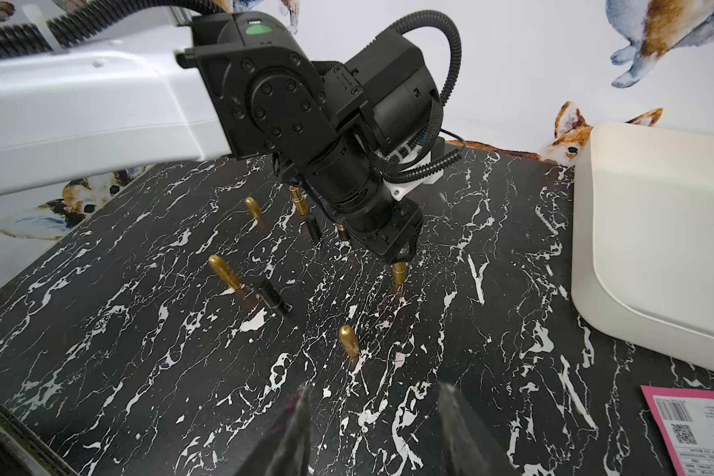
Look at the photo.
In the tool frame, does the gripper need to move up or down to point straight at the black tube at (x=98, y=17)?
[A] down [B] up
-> B
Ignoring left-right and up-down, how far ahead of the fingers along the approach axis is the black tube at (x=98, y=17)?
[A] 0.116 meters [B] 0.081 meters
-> A
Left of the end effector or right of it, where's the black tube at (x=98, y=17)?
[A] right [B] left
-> B
